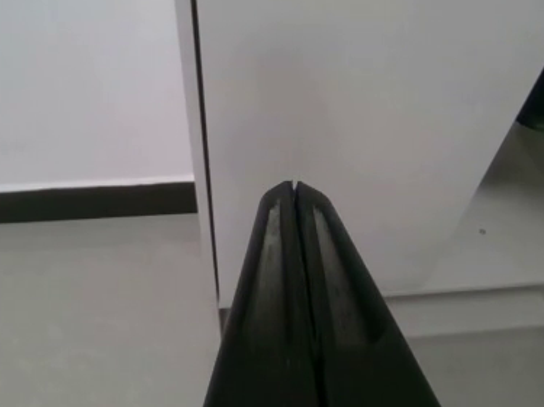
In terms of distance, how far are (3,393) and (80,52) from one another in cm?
37.2

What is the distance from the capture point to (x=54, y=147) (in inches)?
21.49

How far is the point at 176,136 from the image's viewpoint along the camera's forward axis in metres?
0.556

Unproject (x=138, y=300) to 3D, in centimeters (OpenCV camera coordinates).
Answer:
(-16.2, 11.8, 56.7)

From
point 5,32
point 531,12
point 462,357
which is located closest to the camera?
point 531,12

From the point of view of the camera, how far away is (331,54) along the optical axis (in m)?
0.260

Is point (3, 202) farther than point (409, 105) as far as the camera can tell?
Yes

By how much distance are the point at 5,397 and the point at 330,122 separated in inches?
18.08

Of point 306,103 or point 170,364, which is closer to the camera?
point 306,103

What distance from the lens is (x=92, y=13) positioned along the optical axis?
0.446m

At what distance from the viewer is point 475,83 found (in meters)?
0.286

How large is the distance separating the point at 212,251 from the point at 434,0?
23.2 centimetres

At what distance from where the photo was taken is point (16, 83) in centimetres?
48.6

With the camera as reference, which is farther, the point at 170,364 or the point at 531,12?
the point at 170,364

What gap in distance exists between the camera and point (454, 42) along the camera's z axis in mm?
265

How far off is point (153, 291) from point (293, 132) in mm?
356

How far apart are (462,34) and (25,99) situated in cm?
43.8

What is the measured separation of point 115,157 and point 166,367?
25.4 centimetres

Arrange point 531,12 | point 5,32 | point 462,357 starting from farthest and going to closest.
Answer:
point 462,357, point 5,32, point 531,12

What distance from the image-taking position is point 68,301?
22.04 inches

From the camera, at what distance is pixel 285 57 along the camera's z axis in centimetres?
25.8

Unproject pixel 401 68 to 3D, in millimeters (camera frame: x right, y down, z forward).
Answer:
(73, -76, 273)

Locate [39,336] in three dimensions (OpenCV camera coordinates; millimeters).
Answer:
(-269, 155, 533)
